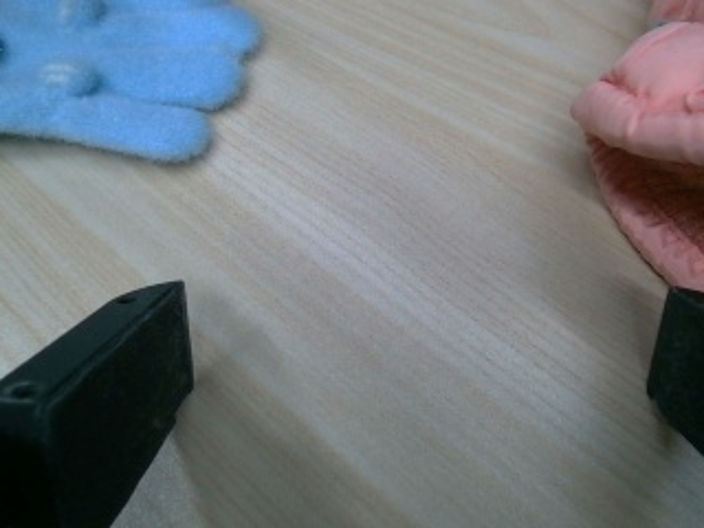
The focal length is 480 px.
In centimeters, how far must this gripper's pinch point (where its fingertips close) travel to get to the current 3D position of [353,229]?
2.0

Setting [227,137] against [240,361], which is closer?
[240,361]

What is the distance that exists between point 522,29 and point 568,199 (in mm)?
63

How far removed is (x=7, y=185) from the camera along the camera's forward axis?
0.403 ft

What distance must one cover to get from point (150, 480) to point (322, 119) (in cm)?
9.3

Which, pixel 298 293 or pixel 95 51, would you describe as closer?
pixel 298 293

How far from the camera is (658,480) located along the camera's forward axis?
0.283 ft

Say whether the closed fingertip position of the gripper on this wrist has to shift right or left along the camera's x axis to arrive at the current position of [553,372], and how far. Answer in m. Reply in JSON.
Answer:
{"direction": "right", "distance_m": 0.028}

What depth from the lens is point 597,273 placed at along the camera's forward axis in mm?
106

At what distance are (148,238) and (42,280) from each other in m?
0.024

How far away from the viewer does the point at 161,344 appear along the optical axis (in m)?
0.072

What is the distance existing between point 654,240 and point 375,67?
3.43 inches

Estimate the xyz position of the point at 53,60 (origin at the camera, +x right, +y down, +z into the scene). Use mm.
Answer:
(-80, -54, 130)

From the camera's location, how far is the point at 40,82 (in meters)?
0.125

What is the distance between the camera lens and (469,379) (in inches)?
3.80

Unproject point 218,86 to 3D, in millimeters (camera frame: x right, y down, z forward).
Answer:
(-36, -48, 130)

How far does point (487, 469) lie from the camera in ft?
0.291

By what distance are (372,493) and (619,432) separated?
0.161 ft

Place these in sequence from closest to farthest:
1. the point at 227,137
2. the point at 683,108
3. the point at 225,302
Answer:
the point at 683,108 < the point at 225,302 < the point at 227,137

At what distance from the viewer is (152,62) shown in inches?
5.20

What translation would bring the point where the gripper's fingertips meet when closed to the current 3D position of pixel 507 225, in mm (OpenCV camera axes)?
(24, -16, 1)

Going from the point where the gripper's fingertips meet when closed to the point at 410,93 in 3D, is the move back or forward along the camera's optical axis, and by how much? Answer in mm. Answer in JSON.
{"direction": "forward", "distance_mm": 21}

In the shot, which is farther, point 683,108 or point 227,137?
point 227,137

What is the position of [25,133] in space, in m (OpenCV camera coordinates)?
(-0.082, -0.033, 0.123)

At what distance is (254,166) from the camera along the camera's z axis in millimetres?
123

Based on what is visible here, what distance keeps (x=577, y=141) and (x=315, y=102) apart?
0.233ft

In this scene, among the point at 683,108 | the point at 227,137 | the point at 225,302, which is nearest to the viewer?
the point at 683,108
